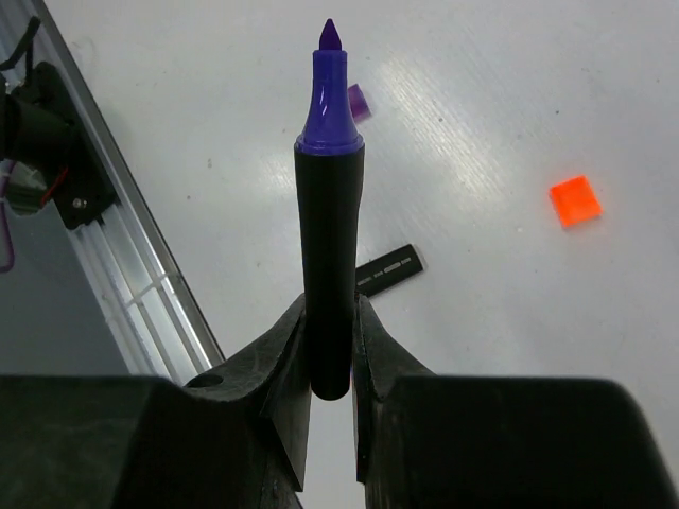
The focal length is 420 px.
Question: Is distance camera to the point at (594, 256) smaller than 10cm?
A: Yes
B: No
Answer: B

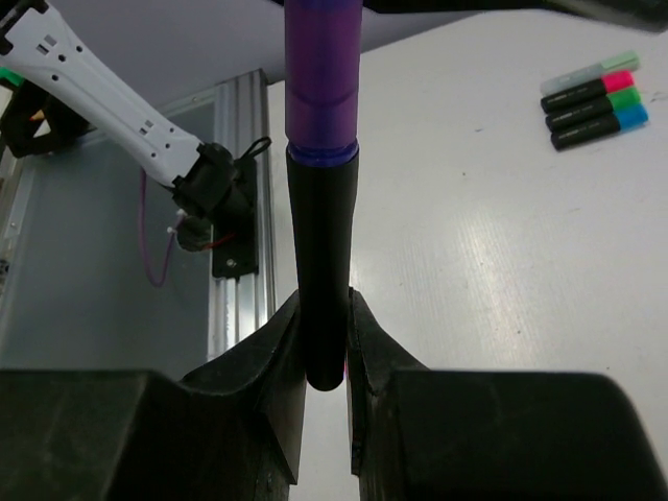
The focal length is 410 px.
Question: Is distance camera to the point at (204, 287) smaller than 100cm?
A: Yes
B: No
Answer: A

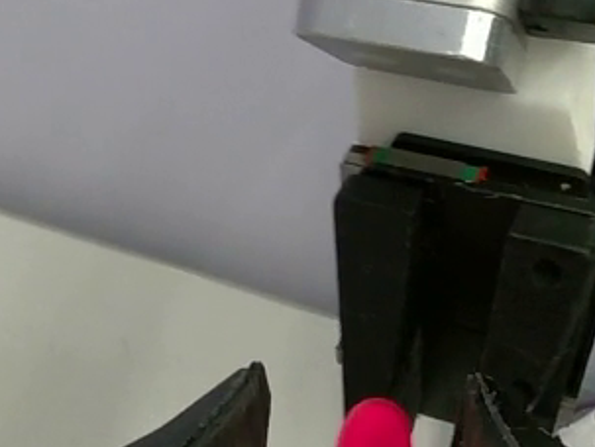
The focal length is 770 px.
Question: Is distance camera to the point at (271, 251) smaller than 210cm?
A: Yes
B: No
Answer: A

